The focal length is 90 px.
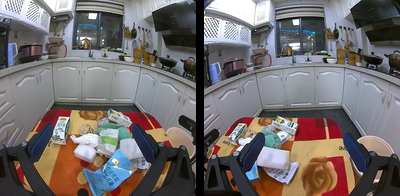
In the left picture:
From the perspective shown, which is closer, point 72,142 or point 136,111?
point 72,142

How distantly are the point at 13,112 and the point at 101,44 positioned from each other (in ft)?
6.296

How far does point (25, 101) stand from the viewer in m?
0.614

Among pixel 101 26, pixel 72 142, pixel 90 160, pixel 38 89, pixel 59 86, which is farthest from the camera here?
pixel 101 26

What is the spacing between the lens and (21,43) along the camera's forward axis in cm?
81.9

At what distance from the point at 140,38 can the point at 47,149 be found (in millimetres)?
1987

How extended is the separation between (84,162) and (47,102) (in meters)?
1.117

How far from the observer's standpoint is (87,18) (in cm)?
147.7

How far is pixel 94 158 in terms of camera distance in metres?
0.224

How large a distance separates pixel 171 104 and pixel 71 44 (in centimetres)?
187.2

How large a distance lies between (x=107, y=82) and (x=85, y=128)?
3.875ft

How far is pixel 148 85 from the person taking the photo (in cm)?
118.5

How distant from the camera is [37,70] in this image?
0.795 m

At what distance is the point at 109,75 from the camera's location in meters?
1.368

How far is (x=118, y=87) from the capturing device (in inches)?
57.77

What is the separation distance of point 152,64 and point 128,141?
1.586 metres

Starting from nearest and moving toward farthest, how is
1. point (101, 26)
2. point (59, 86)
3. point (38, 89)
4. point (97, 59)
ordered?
point (38, 89) < point (97, 59) < point (59, 86) < point (101, 26)

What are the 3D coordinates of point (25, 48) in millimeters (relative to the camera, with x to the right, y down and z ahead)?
(-812, -566, 722)

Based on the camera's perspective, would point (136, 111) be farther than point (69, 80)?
Yes

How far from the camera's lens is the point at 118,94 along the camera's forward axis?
152.2 cm

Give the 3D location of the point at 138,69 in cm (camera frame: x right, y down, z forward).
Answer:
(65.0, -46.2, 136.2)

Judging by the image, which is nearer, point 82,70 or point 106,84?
point 82,70

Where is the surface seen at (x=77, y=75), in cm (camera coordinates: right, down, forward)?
(-29.7, -32.3, 132.0)
